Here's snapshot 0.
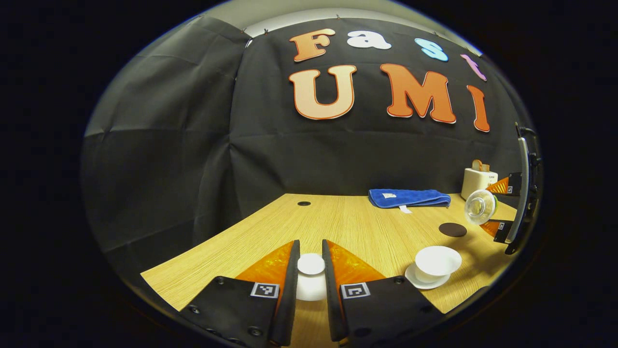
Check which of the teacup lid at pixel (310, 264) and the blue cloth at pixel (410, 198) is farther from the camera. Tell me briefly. The blue cloth is the farther one.
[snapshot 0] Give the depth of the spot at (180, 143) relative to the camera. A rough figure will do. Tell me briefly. 388 millimetres, roughly.
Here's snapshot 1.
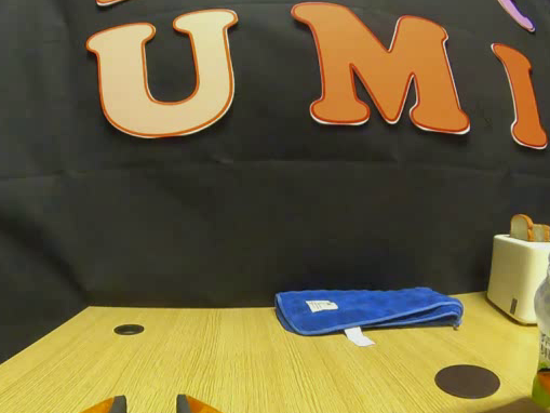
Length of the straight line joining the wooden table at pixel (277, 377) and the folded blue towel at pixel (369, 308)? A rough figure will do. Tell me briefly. Just about 279 millimetres.
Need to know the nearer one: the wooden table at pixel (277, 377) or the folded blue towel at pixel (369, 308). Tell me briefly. I'd say the wooden table.
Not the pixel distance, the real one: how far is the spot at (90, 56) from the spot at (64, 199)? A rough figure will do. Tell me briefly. Roughly 365 millimetres.
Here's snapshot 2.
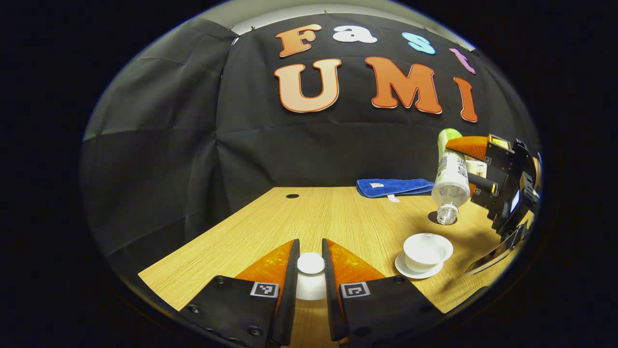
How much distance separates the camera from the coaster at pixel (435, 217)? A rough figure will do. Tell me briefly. It's roughly 333 millimetres from the lens.
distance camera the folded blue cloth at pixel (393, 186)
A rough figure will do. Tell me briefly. The depth is 599 millimetres.
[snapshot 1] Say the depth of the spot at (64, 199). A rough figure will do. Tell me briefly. 613 millimetres.
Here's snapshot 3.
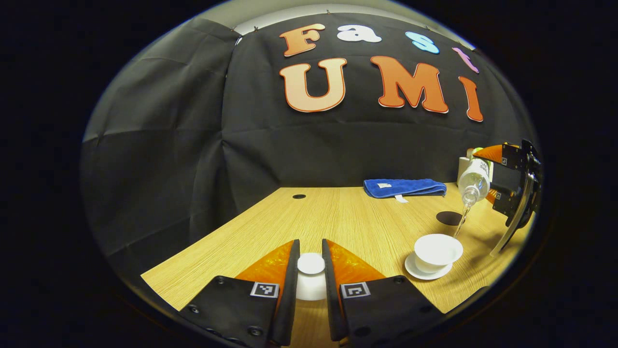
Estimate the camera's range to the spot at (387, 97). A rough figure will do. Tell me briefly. About 529 millimetres.
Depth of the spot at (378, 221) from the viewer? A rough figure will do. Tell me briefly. That's 378 millimetres.
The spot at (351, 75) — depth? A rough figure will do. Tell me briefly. Estimated at 530 millimetres.
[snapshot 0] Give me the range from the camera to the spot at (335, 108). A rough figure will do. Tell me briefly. It's about 614 millimetres away.
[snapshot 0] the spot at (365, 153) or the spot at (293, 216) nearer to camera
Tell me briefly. The nearer one is the spot at (293, 216).
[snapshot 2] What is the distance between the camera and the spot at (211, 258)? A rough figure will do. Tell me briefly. The depth is 223 millimetres.
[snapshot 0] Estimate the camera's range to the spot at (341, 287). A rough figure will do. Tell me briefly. 65 millimetres from the camera.
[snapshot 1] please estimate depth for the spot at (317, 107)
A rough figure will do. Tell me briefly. Depth: 668 millimetres.
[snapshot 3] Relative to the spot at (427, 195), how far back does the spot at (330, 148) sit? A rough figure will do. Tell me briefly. Looks like 183 millimetres.
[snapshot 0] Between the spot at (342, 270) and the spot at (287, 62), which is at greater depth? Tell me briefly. It would be the spot at (287, 62).
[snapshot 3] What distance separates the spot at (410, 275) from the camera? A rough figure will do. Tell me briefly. The depth is 159 millimetres.
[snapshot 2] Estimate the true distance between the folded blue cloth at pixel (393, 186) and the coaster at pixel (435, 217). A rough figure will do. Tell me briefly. About 280 millimetres apart.
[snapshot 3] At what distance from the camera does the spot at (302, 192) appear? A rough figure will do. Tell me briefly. Roughly 706 millimetres from the viewpoint.
